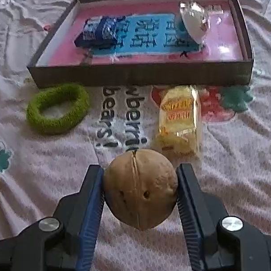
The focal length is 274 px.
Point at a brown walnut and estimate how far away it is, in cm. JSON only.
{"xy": [140, 196], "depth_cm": 10.2}
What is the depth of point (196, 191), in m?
0.098
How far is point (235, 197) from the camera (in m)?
0.209
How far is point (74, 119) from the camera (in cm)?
30.5
